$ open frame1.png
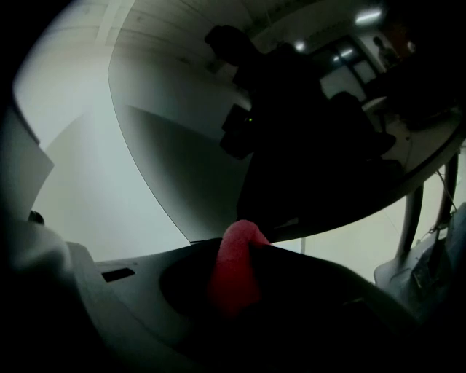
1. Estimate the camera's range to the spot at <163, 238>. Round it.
28 centimeters
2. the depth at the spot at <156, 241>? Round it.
27 centimeters
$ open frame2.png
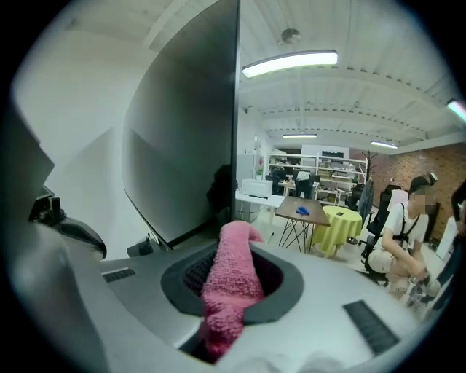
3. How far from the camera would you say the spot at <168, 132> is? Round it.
17 centimeters
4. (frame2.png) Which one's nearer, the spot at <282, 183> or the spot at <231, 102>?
the spot at <231, 102>
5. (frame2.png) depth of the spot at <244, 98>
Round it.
230 centimeters
